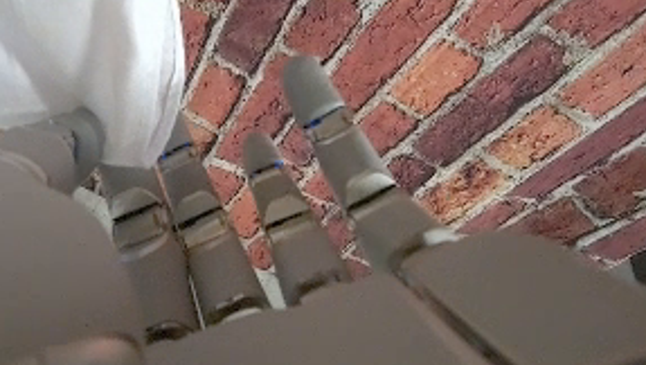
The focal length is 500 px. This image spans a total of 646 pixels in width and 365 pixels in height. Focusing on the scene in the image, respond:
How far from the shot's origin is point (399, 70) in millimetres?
614

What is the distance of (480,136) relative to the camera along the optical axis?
26.76 inches

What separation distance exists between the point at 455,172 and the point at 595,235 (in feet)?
0.644

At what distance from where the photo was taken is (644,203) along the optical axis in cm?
73.8

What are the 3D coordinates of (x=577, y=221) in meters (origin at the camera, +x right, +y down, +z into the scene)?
(0.306, 0.047, 0.782)

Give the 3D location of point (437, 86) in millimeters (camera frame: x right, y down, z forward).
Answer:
(116, -98, 628)

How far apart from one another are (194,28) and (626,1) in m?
0.408

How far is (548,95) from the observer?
63.7cm

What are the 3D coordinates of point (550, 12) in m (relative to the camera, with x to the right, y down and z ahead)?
(0.200, -0.147, 0.565)

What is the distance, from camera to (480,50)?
0.596 metres

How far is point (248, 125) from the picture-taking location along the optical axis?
2.241ft

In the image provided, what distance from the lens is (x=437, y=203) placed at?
77.2 centimetres

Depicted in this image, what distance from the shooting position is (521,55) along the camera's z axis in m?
0.600

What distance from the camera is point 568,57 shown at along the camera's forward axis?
0.600 meters
